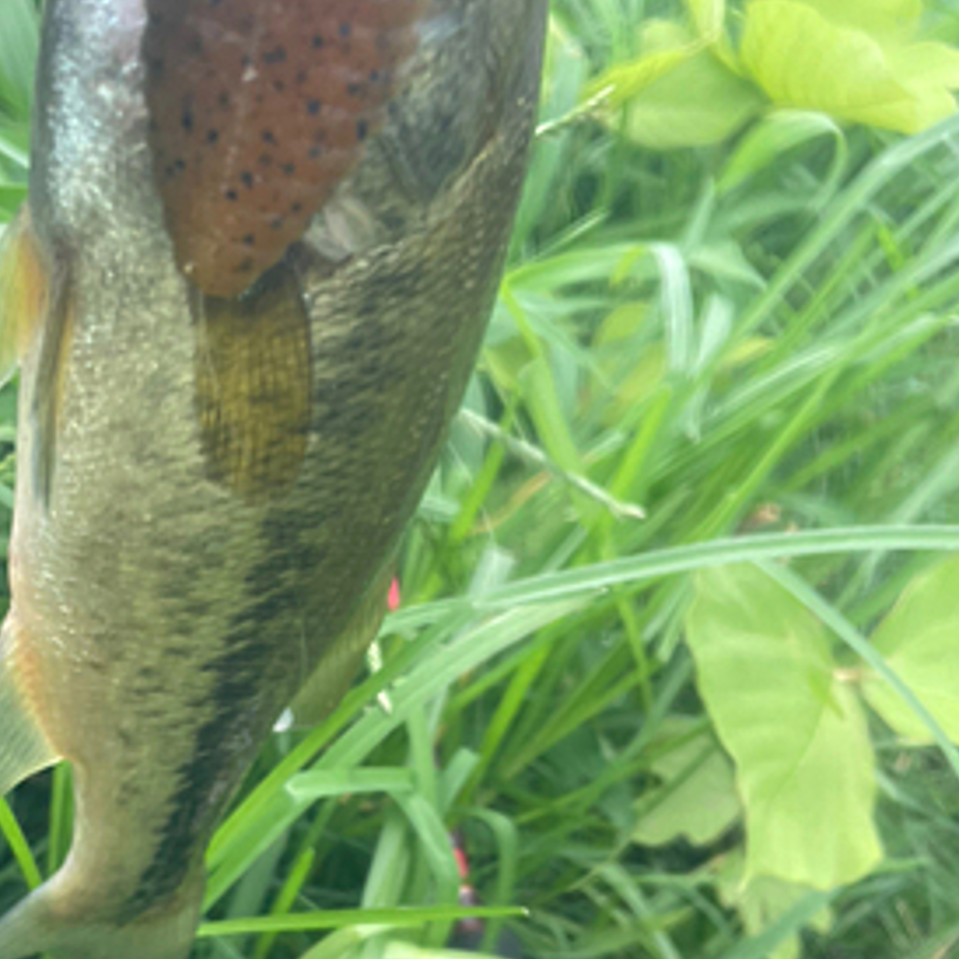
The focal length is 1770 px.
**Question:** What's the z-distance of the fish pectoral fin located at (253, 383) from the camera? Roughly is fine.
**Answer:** Approx. 31 cm.

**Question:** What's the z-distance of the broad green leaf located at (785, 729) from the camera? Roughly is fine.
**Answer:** Approx. 49 cm.

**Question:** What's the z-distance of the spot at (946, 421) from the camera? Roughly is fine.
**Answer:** Approx. 61 cm.

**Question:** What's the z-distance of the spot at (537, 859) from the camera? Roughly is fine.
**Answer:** Approx. 54 cm.

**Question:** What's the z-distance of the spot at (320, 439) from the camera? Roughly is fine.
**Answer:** Approx. 32 cm.

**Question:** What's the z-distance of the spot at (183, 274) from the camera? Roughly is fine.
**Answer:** Approx. 31 cm.

